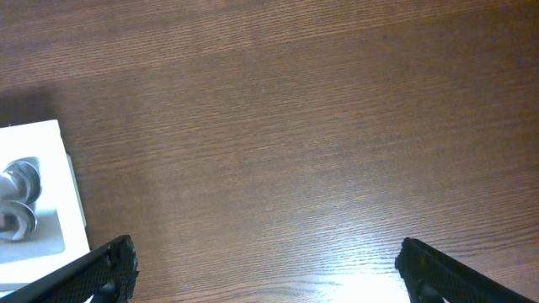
[request] Am I to the right of the metal utensil at pixel <18, 215>, meaning I should slide left? Write 1 for yes and 0 for no.
[reply] 1
[request] if the hand moves 6 centimeters straight ahead, does it still fall short of the metal utensil at pixel <18, 215>
Write 1 for yes and 0 for no.
[reply] 1
